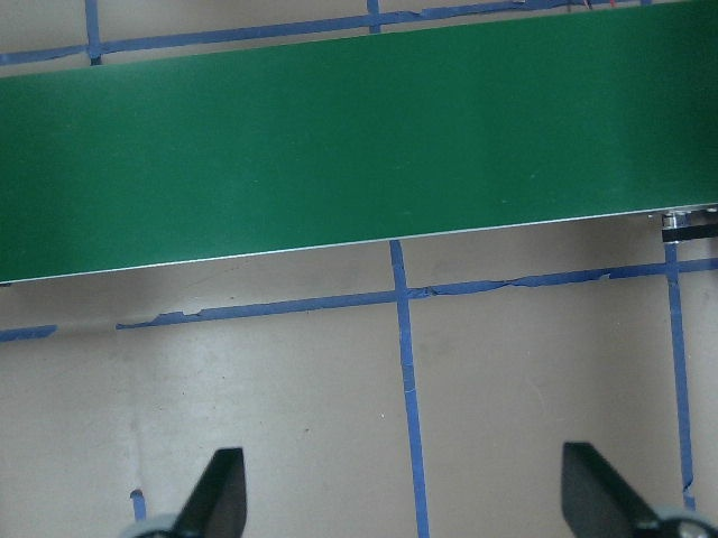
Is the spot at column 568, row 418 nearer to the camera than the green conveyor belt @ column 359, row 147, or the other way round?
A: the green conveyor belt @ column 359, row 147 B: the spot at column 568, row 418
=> A: the green conveyor belt @ column 359, row 147
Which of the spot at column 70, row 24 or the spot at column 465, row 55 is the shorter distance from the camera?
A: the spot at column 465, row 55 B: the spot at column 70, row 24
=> A: the spot at column 465, row 55
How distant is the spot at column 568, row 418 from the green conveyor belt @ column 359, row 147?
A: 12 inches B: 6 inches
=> A: 12 inches
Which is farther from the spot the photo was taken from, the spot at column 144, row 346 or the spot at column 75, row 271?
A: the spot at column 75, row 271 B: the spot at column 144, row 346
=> B: the spot at column 144, row 346
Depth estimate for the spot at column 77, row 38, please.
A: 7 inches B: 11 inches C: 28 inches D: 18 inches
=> D: 18 inches
